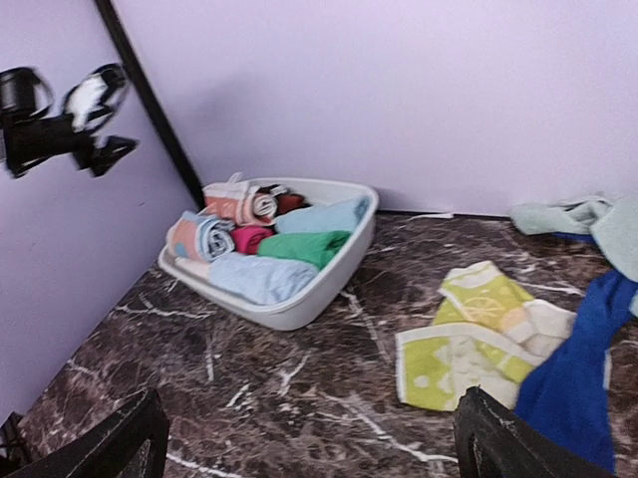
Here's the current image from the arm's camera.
Operator: For this image, is the camera closer to the spot at pixel (471, 264) or not, when compared with the dark blue towel at (573, 373)? (yes/no)
Robot: No
Operator: Compute the depth difference, the mint towel at (558, 213) minus the yellow-green towel at (469, 344). Answer in cm.
Robot: The offset in depth of the mint towel at (558, 213) relative to the yellow-green towel at (469, 344) is 5.1 cm.
Operator: What depth does the camera see the white tub at (334, 293) at? Answer in cm.
Robot: The distance from the camera to the white tub at (334, 293) is 46.1 cm.
Operator: depth of the spot at pixel (153, 354)
Answer in cm.
Robot: From the lens, the spot at pixel (153, 354) is about 50.2 cm away.
Operator: Which is farther out, the tabletop at (300, 389) or the spot at pixel (394, 162)?
Robot: Ranking the tabletop at (300, 389) and the spot at pixel (394, 162) by depth, the farther comes out as the spot at pixel (394, 162).
Operator: Estimate the real-world distance between the mint towel at (558, 213) and the yellow-green towel at (469, 344). Answer in cm.
Robot: Straight-line distance, the mint towel at (558, 213) to the yellow-green towel at (469, 344): 23.1 cm.
Operator: Find the distance between the spot at pixel (413, 231) and the camera. Answer in cm.
Robot: By my estimate, the spot at pixel (413, 231) is 53.6 cm from the camera.
